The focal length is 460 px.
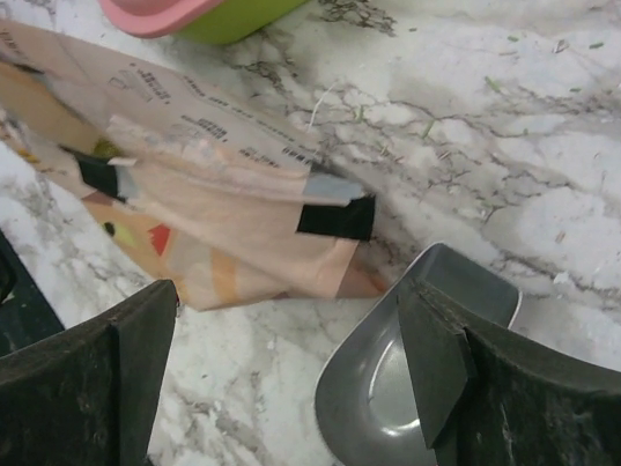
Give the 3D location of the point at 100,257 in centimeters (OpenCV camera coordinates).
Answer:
(-19.6, 2.3, 42.0)

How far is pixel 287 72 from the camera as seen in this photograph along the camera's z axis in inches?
13.55

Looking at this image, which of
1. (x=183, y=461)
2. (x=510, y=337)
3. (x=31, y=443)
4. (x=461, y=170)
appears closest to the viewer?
(x=31, y=443)

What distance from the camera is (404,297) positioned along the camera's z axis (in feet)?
0.48

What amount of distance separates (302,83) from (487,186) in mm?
154

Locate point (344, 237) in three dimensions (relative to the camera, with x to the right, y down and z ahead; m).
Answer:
(0.014, 0.002, 0.193)

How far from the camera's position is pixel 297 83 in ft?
1.11

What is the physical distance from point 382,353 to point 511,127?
16.0 centimetres

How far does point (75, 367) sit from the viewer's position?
8.2 centimetres

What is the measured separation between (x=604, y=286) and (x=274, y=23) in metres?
0.29

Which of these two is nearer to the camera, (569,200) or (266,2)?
(569,200)

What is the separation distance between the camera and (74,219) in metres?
0.44

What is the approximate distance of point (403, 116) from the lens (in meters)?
0.30

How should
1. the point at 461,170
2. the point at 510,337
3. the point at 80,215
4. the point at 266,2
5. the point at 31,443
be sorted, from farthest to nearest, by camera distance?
the point at 80,215
the point at 266,2
the point at 461,170
the point at 510,337
the point at 31,443

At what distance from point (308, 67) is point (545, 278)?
0.706 feet

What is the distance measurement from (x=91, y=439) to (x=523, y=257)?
24.0 centimetres

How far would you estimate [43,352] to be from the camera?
0.283 feet

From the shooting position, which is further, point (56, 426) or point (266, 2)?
point (266, 2)

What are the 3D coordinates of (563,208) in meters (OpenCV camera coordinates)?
(0.141, -0.014, 0.253)

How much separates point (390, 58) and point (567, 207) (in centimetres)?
14.8

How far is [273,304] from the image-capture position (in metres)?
0.33

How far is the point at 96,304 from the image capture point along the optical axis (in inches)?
16.43

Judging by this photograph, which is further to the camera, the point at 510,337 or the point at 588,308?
the point at 588,308
